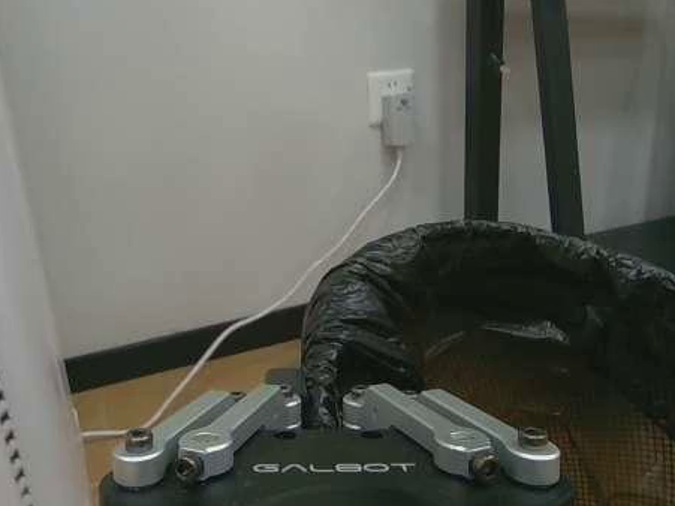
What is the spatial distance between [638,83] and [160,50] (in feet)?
3.12

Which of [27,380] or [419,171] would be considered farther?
[419,171]

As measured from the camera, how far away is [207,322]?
960mm

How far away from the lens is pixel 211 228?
0.92 m

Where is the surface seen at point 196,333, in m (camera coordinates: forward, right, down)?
(0.949, -0.231, 0.132)

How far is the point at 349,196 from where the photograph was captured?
1009 mm

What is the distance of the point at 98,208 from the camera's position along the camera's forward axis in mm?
834

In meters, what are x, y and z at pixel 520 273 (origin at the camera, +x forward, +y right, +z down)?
(0.300, 0.090, 0.010)

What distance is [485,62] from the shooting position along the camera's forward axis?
35.28 inches

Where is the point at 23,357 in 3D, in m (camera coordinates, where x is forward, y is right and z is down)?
(0.342, -0.191, 0.064)

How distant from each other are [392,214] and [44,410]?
77.1cm

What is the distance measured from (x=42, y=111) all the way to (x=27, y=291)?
514 millimetres

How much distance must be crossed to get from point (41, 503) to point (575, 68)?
1.12 m

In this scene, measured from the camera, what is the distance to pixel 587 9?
111.9 cm

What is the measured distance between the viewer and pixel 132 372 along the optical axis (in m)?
0.91

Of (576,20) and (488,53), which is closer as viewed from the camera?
(488,53)

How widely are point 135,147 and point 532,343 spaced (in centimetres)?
68.6

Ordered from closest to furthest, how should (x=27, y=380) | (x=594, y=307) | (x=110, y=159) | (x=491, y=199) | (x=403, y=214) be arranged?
(x=594, y=307) < (x=27, y=380) < (x=110, y=159) < (x=491, y=199) < (x=403, y=214)

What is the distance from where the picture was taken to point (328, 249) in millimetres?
1019

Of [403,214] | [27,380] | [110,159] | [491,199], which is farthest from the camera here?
[403,214]

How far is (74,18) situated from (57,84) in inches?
3.55

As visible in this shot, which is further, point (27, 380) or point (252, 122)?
point (252, 122)

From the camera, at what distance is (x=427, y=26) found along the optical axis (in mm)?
983
